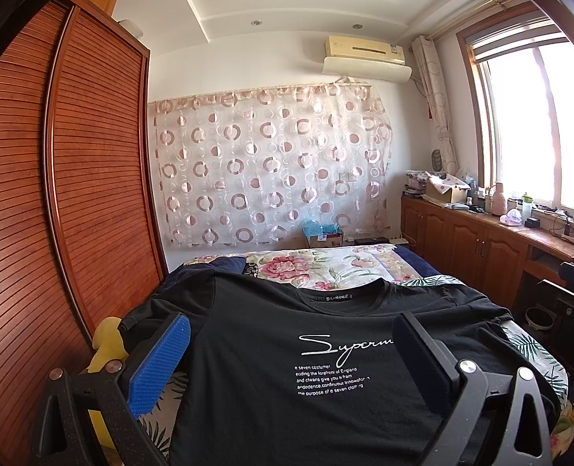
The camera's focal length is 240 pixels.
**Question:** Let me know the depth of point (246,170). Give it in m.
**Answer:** 2.01m.

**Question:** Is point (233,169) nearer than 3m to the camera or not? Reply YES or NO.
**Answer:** YES.

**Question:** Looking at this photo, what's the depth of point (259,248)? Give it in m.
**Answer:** 2.18m.

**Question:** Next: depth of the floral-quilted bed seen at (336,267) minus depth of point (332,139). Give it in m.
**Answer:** -0.69m.

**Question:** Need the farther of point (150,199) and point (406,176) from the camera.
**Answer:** Point (406,176).

